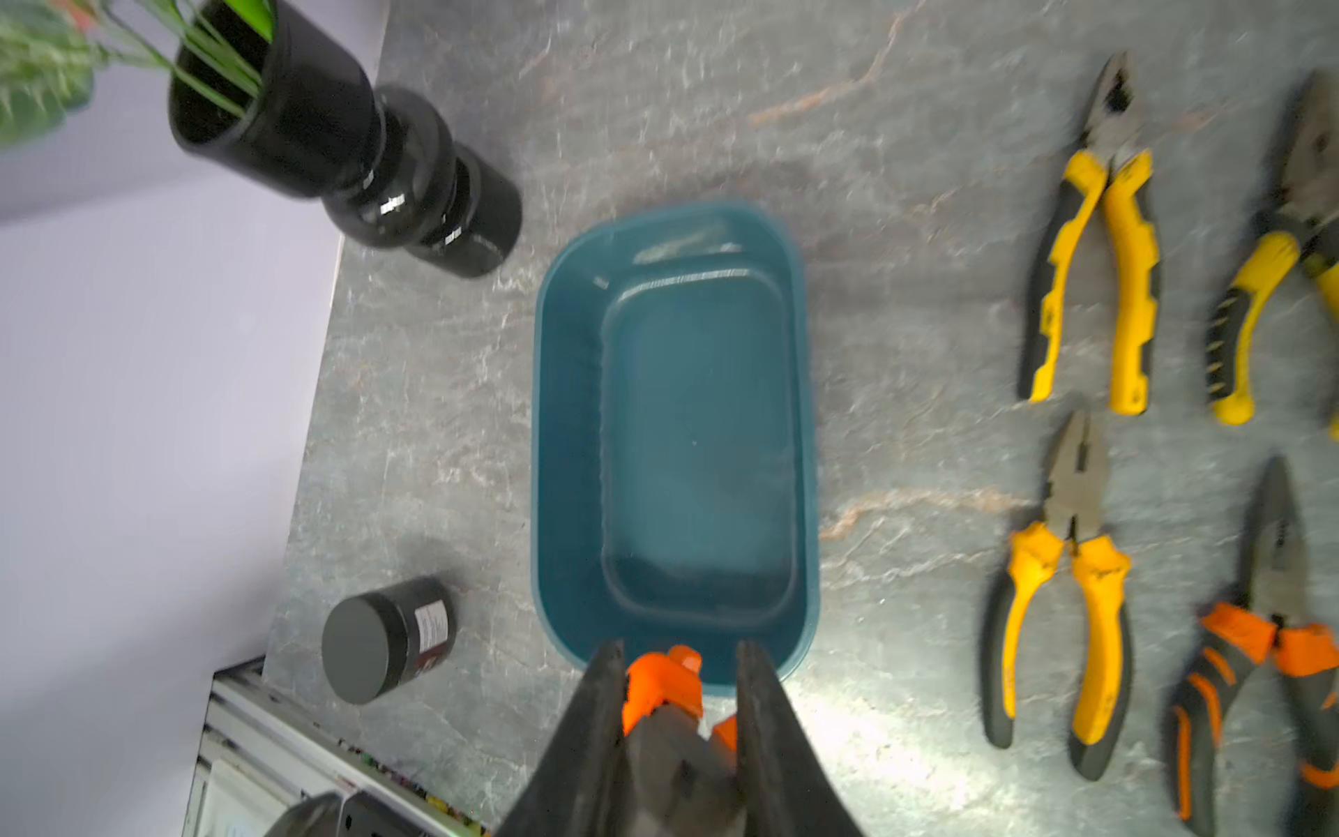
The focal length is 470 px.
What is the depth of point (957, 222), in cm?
27.9
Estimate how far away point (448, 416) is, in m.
0.401
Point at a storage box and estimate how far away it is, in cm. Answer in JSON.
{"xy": [565, 436], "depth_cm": 30.7}
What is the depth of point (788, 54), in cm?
32.6
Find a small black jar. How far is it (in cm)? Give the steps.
Pixel: (388, 638)
Opposite edges: (373, 591), (406, 682)
Apparent span = √((406 - 373)² + (682 - 591)²) = 97 px
True span ≈ 6.5 cm
Depth = focal length · true span / apparent span = 470 · 6.5 / 97 = 31.5 cm
